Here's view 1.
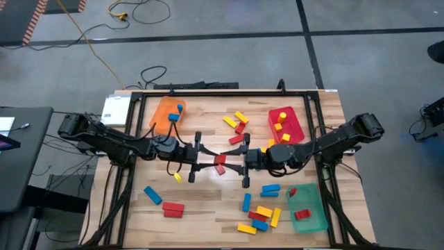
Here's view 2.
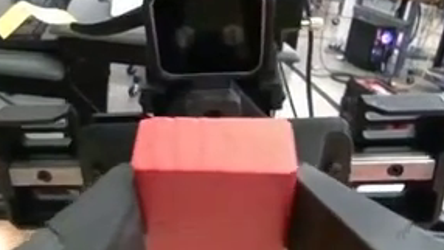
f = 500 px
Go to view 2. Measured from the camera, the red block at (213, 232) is 0.103 m away.
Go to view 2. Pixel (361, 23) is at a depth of 4.872 m.
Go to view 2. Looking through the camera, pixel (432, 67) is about 5.010 m away.
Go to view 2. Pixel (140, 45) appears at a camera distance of 0.911 m.
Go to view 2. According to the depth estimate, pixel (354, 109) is 0.213 m from the camera.
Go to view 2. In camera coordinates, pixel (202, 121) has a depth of 0.100 m.
